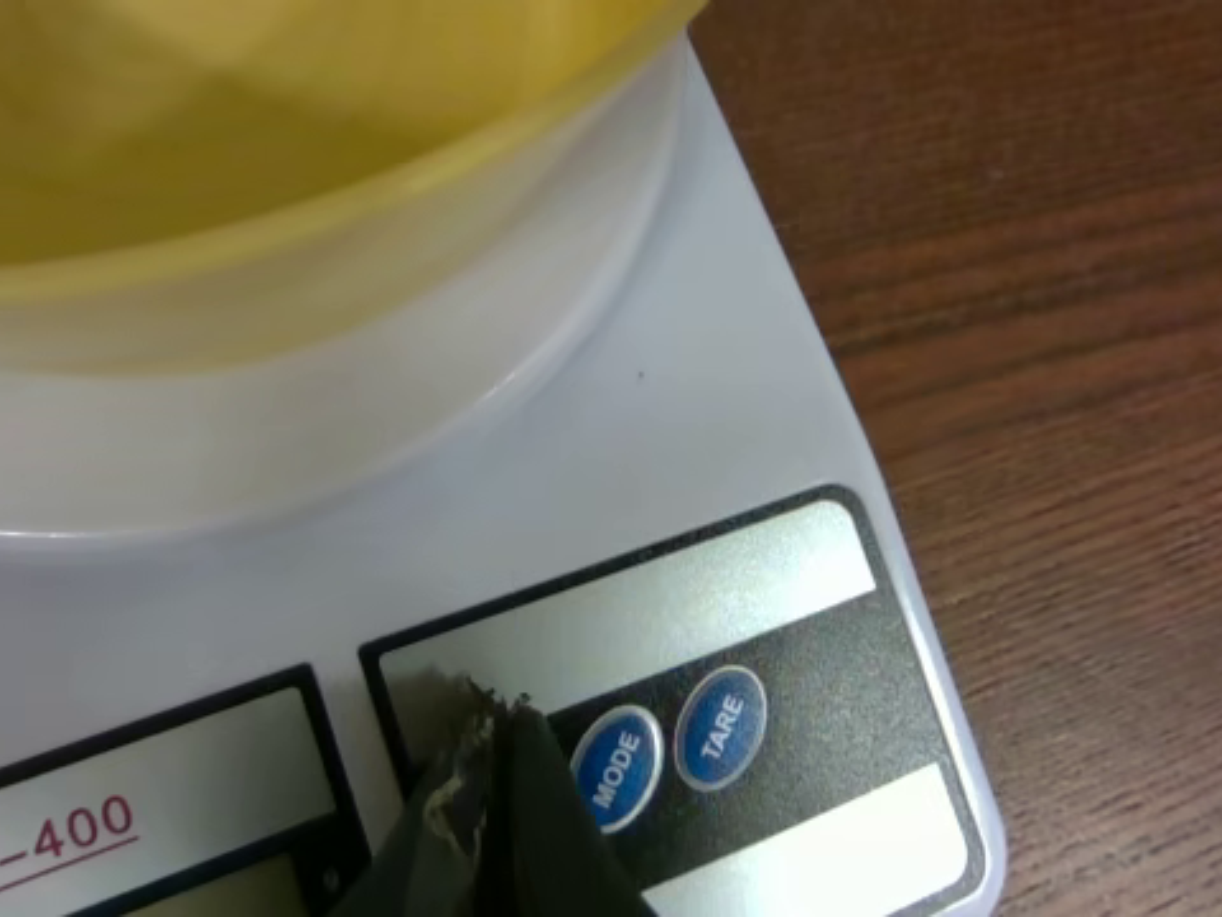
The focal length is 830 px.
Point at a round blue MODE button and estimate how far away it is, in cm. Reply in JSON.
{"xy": [614, 755], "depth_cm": 10.1}
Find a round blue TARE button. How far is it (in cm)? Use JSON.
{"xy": [719, 727], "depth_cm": 10.3}
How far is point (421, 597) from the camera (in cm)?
10.0
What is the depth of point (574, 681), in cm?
10.1
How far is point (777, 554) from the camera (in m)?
0.108
